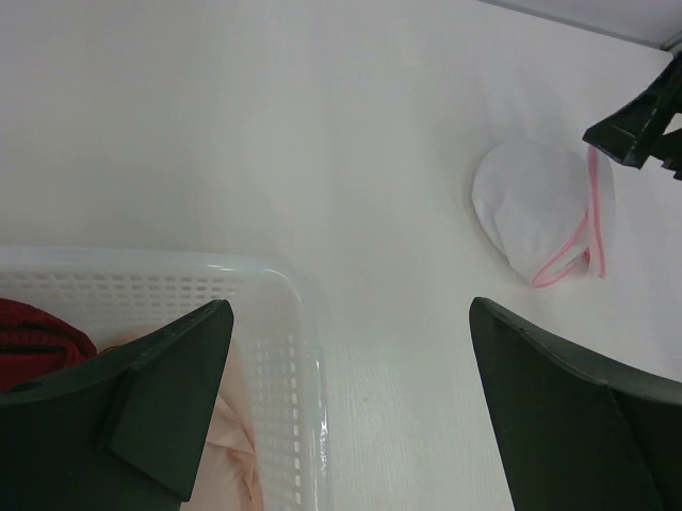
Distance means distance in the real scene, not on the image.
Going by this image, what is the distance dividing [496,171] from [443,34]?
0.208 meters

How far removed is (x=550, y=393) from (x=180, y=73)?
439 millimetres

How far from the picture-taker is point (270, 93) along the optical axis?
1.451 feet

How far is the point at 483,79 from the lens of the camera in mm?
568

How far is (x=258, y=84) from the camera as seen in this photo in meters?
0.440

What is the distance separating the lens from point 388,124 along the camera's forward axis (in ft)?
1.597

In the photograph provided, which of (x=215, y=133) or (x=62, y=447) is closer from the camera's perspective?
(x=62, y=447)

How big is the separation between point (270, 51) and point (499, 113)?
311 millimetres

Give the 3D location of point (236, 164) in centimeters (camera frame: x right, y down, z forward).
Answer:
(-10.8, -9.0, 40.6)

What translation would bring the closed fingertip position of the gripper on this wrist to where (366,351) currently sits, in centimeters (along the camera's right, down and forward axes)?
(1.8, 7.3, 25.2)

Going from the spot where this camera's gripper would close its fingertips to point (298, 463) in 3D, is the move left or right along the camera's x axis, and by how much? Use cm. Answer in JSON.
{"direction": "left", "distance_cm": 3.2}

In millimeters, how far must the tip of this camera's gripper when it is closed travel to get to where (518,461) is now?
70

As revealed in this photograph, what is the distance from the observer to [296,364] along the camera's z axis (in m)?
0.281

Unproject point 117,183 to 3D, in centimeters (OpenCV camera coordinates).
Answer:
(-20.1, -6.4, 36.2)

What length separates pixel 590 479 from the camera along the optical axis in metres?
0.074

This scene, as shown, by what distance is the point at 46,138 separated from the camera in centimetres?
35.2

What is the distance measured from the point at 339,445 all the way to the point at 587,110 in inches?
23.92

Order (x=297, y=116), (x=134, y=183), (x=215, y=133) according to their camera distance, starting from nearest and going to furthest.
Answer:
(x=134, y=183) < (x=215, y=133) < (x=297, y=116)

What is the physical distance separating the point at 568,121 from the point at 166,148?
0.552 m

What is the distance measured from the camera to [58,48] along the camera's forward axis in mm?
376

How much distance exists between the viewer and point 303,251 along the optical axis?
0.406 m

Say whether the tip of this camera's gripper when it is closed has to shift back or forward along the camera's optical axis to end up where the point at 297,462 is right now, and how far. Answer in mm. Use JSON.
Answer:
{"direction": "forward", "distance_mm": 121}

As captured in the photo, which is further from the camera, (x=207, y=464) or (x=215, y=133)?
(x=215, y=133)

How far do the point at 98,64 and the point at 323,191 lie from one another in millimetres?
241

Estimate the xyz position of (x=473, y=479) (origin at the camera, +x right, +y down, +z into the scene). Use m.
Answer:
(0.125, 0.219, 0.404)

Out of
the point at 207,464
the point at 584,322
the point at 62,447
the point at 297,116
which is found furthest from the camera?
the point at 584,322

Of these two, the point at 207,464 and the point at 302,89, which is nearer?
the point at 207,464
